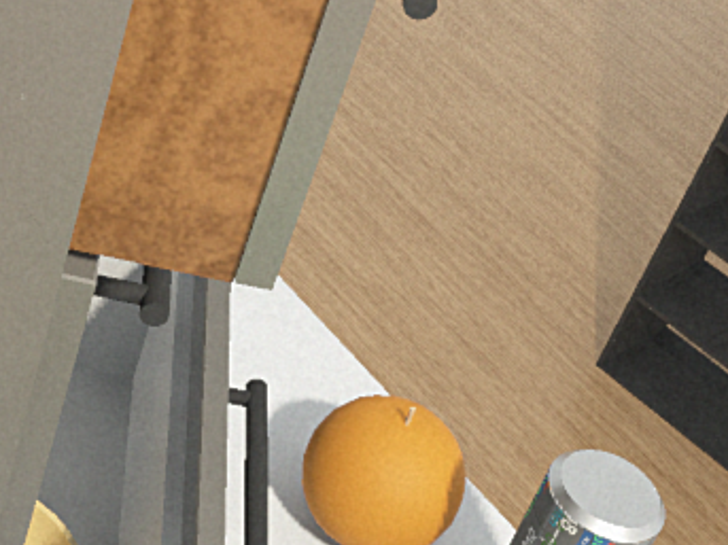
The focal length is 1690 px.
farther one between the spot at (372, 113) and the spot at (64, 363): the spot at (372, 113)
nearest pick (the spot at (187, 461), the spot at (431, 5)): the spot at (431, 5)
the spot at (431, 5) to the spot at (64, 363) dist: 162 mm
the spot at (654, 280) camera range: 2376 mm
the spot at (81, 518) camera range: 812 mm
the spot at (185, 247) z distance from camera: 503 mm
